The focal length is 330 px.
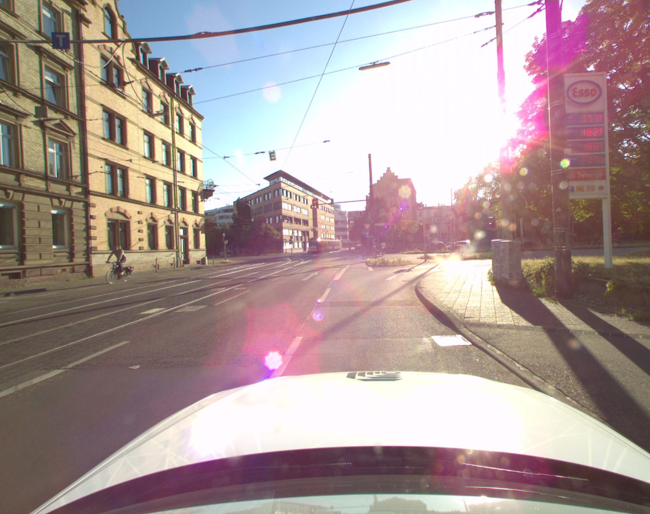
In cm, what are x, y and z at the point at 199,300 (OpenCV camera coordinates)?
(-367, 127, 1064)

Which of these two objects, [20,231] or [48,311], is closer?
[48,311]

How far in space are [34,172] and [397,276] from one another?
60.4ft

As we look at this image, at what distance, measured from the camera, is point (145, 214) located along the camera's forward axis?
87.2 feet

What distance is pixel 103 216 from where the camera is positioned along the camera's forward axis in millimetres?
22303

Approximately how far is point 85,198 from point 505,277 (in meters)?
22.7

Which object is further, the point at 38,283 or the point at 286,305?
the point at 38,283

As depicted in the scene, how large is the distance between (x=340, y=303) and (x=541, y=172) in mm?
13567

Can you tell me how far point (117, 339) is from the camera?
6.42 m

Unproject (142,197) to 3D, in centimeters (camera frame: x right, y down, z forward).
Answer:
(-1314, -439, 2626)

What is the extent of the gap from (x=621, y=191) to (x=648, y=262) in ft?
13.7

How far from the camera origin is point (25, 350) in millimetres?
6091

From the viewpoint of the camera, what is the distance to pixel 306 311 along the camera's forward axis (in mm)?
7983

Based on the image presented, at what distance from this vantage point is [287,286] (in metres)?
13.1

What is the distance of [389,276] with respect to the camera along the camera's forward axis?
1572 centimetres

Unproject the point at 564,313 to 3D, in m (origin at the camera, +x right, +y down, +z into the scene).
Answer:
(4.45, 1.04, 5.59)

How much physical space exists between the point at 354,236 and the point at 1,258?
57.5 meters

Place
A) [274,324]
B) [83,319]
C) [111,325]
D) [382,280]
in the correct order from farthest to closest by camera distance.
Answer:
[382,280], [83,319], [111,325], [274,324]

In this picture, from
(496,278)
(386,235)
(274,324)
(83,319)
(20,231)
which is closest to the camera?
(274,324)

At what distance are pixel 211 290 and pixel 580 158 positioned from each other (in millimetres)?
14466

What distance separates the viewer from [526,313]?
5900 mm

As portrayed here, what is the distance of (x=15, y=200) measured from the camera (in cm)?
1715

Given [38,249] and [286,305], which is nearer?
[286,305]
